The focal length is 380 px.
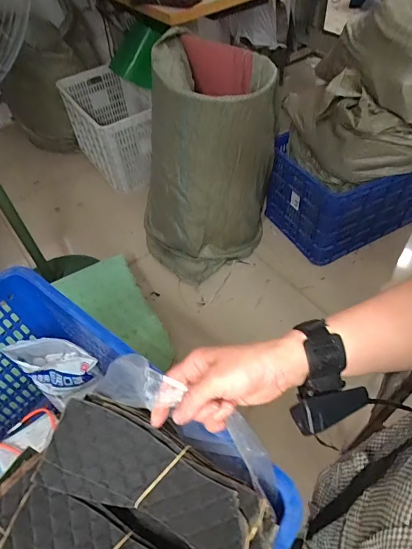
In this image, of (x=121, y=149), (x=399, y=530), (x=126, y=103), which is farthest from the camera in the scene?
(x=126, y=103)

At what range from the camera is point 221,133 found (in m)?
1.14

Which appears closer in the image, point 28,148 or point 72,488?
point 72,488

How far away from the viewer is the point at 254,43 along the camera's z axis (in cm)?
202.7

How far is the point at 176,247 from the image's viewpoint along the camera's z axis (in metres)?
1.55

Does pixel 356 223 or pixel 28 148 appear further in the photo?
pixel 28 148

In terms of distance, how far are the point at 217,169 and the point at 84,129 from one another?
2.727 ft

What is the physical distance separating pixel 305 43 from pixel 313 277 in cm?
141.7

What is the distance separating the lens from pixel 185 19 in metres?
1.40

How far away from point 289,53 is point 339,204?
1281 mm

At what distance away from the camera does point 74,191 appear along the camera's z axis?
1.77 meters

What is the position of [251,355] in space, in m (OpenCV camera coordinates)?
(0.041, 0.073, 0.343)

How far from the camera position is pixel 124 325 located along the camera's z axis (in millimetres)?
1179

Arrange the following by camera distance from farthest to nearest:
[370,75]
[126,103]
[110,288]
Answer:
[126,103] > [110,288] > [370,75]

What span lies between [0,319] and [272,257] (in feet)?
3.42

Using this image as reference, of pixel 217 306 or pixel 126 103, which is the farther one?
pixel 126 103

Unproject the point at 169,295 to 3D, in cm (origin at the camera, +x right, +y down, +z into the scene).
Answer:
(-13.6, 7.8, 143.9)

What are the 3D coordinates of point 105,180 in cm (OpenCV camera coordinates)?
(-49.7, -46.5, 190.0)

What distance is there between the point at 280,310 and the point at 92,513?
964 millimetres

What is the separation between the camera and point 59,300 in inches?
25.23

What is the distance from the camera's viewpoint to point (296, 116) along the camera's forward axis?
1.39 metres

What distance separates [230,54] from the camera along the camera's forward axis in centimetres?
116.8

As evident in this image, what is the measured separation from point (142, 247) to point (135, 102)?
34.28 inches
